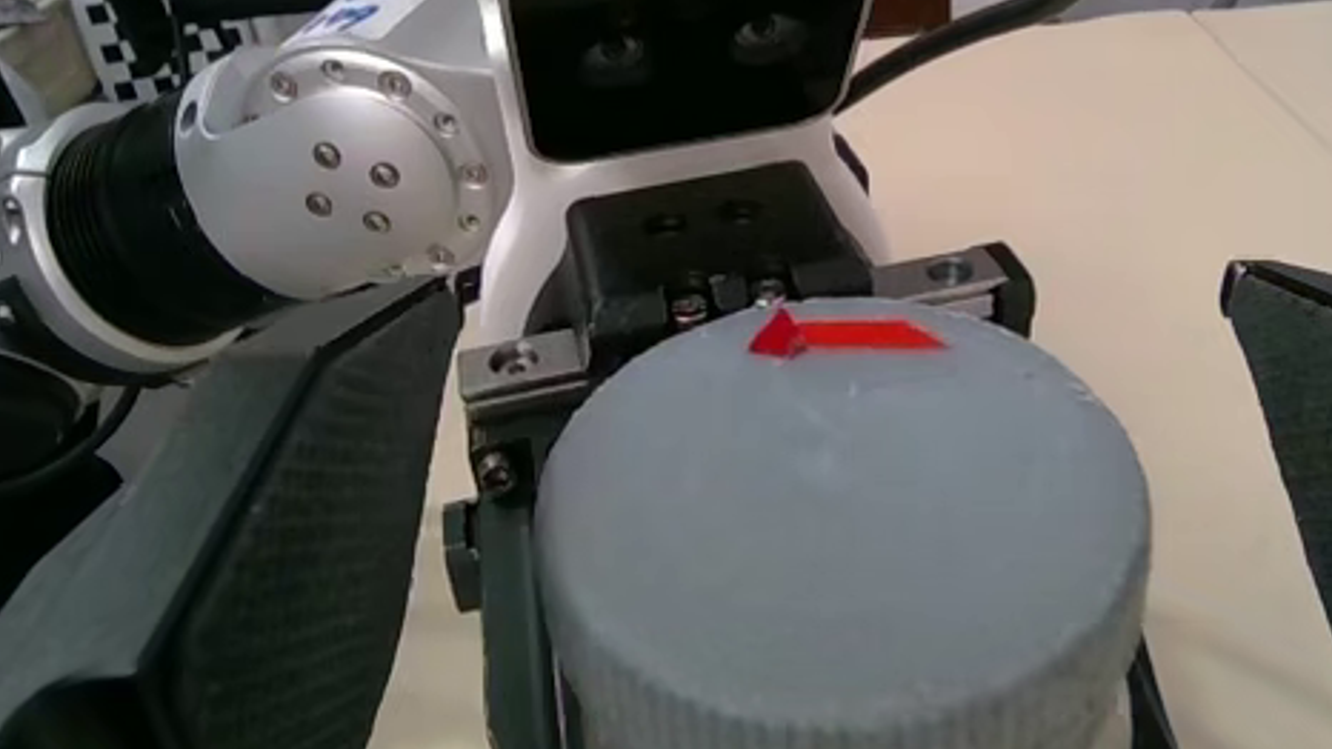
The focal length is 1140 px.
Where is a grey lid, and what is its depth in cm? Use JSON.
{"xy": [844, 576], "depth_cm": 8.4}
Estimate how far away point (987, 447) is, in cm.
9.3
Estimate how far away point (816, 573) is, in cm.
8.4
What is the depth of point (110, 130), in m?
0.25
